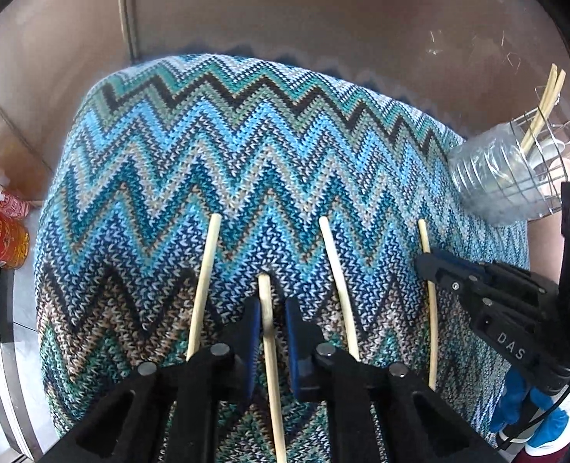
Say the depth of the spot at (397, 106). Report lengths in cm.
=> 20.4
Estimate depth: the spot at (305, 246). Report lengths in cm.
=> 13.5
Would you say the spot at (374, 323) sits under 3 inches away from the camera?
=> No
